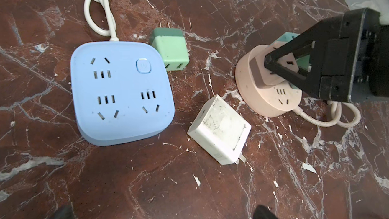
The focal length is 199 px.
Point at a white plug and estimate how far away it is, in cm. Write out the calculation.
Pixel: (220, 132)
Endpoints: (205, 150), (238, 113)
Span in the image = √((238 - 205)² + (150 - 113)²) = 50 px
True span ≈ 5.7 cm
Depth = focal length × true span / span in the image = 199 × 5.7 / 50 = 22.7 cm
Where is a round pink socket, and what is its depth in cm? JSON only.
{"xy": [262, 105], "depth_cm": 27.8}
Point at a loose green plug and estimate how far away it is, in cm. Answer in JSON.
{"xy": [170, 52], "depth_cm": 24.0}
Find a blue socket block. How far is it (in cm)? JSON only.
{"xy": [120, 91], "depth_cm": 19.6}
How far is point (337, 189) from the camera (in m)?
0.303
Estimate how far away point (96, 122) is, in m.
0.178
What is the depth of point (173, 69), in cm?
26.2
